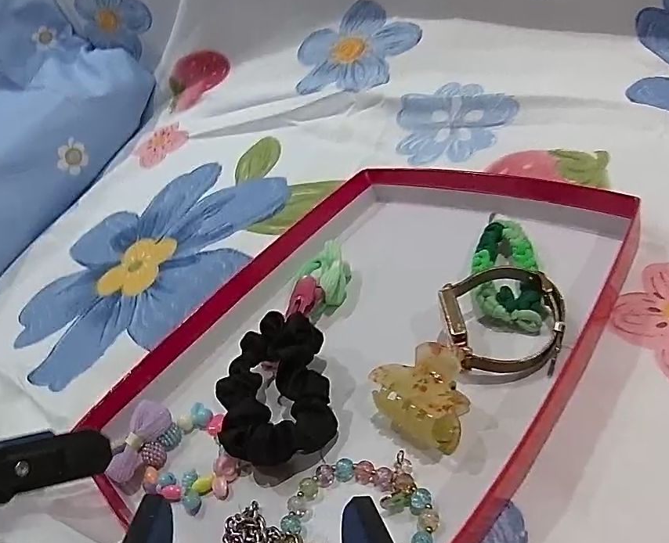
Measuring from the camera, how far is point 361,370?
0.790ft

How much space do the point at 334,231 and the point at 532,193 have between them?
0.14m

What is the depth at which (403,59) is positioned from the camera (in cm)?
45.6

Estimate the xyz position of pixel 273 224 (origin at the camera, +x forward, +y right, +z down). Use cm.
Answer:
(37.7, -4.6, -3.7)

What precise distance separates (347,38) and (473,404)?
0.44 m

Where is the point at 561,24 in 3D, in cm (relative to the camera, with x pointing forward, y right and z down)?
(39.2, 22.7, -25.2)

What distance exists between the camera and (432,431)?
176mm

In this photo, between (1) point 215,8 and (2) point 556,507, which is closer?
(2) point 556,507

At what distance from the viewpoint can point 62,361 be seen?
34.0 cm

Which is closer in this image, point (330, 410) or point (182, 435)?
point (330, 410)

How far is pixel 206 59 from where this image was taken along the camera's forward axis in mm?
608

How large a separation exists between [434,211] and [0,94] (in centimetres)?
72.2

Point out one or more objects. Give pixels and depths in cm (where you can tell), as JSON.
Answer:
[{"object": "gold watch", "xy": [500, 323], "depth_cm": 23.3}, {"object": "pastel glass-bead bracelet", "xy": [357, 472]}, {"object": "shallow red-rimmed cardboard tray", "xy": [398, 295], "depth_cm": 27.9}]

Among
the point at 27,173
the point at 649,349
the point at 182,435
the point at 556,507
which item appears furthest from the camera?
the point at 27,173

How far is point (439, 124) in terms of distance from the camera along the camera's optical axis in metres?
0.41

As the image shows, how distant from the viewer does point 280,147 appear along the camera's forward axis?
0.47 metres

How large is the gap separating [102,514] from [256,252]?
21.2 centimetres

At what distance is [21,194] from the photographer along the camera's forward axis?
1.739 feet
